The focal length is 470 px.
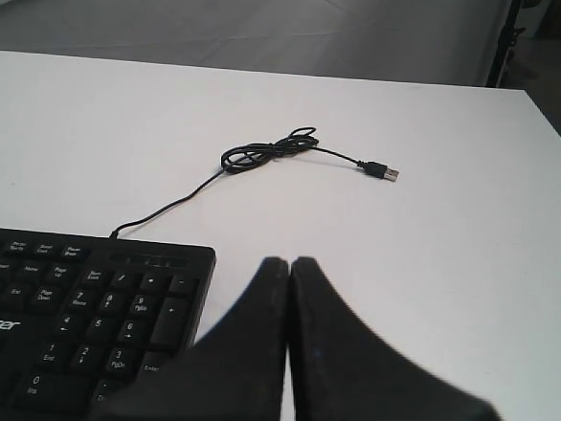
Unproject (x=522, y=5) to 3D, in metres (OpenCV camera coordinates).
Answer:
(0.518, -0.440, 0.995)

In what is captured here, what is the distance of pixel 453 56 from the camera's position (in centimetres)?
113.9

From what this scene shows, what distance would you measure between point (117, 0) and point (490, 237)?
99.6cm

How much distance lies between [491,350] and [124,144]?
0.381 m

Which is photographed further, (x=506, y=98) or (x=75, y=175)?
(x=506, y=98)

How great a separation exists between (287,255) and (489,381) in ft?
0.525

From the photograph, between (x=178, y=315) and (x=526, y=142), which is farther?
(x=526, y=142)

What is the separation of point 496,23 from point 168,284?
1.080 metres

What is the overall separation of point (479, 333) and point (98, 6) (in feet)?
3.550

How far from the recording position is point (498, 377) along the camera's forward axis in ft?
0.985

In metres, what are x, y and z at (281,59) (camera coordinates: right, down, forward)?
(0.004, -0.373, 1.150)

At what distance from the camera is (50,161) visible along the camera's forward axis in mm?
460

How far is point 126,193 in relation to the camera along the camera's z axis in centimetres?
42.5

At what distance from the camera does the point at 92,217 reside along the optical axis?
398 millimetres

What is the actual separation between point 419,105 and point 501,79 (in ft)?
2.096

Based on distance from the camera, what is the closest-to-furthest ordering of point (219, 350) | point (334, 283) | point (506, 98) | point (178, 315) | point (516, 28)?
point (219, 350) < point (178, 315) < point (334, 283) < point (506, 98) < point (516, 28)

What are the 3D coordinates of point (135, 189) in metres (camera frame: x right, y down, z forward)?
(-0.132, -0.019, 0.431)

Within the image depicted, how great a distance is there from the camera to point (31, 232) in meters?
0.350

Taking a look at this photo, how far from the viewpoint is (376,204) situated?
1.417 feet

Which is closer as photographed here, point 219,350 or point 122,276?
point 219,350

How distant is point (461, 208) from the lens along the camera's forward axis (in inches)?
17.09

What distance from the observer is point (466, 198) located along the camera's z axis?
0.446 meters

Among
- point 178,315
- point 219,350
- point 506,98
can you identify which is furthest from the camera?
point 506,98
